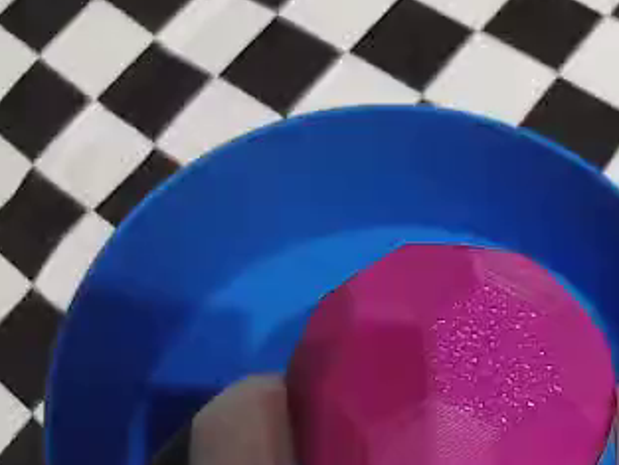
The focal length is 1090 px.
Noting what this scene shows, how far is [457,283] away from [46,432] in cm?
6.6

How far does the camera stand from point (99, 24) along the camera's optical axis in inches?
9.56

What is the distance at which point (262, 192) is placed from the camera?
7.39 inches

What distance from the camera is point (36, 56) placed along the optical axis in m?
0.241

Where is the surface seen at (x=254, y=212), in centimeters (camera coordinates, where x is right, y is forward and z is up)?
(-1.0, 19.2, 0.3)

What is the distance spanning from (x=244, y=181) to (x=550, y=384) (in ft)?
0.246

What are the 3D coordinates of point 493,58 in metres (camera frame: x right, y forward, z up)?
(0.038, 0.223, 0.036)

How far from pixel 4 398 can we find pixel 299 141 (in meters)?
0.080

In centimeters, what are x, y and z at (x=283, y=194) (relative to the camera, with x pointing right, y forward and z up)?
(-0.5, 19.2, 0.7)

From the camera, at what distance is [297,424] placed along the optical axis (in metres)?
0.132

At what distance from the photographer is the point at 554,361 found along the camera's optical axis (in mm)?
124

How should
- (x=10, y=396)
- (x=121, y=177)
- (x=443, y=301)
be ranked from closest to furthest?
(x=443, y=301)
(x=10, y=396)
(x=121, y=177)

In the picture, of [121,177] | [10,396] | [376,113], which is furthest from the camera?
[121,177]

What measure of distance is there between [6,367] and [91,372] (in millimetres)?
43

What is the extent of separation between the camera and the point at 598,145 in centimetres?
21.0

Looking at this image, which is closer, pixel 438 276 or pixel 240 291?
pixel 438 276

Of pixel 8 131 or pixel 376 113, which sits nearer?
pixel 376 113

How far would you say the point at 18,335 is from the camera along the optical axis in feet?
0.684

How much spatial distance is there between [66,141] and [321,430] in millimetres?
123

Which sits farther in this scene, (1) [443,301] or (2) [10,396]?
(2) [10,396]

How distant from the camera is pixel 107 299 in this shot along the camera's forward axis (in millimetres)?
172

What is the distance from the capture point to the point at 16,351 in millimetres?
207

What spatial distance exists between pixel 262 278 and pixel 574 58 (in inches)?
3.14
